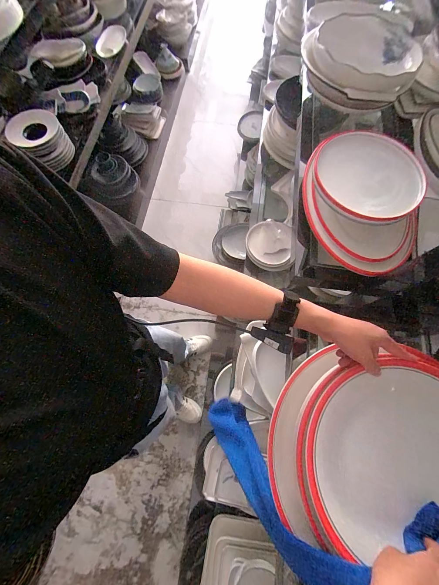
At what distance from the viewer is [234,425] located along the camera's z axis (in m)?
0.66

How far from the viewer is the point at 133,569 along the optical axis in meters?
1.15

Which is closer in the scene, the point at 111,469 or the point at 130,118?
the point at 111,469

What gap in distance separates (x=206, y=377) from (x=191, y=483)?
1.695ft

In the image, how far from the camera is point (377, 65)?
2.206ft

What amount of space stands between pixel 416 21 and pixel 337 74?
368 millimetres

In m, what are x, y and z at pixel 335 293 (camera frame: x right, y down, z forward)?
(0.294, 0.003, 0.619)

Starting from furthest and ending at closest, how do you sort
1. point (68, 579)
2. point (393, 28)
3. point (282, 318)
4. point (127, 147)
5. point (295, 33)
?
point (127, 147)
point (295, 33)
point (68, 579)
point (393, 28)
point (282, 318)

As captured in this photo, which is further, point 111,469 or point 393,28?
point 111,469

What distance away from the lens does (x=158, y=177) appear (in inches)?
76.90

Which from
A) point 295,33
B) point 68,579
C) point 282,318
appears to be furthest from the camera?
point 295,33

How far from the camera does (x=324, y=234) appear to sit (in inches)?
21.93

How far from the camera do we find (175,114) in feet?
6.59

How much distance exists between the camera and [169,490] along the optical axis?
4.093ft

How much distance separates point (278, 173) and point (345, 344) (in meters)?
1.37

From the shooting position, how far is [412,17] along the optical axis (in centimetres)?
69.4

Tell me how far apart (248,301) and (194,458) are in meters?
1.26

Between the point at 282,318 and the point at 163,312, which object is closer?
the point at 282,318

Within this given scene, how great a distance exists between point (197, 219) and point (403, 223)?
5.116 ft

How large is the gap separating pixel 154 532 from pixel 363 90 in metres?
1.89

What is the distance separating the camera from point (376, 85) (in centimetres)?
60.4

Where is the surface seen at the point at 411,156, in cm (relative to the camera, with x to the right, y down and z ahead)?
(40.6, -28.7, 51.7)

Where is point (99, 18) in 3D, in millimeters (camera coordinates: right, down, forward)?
(-697, -1597, 1427)
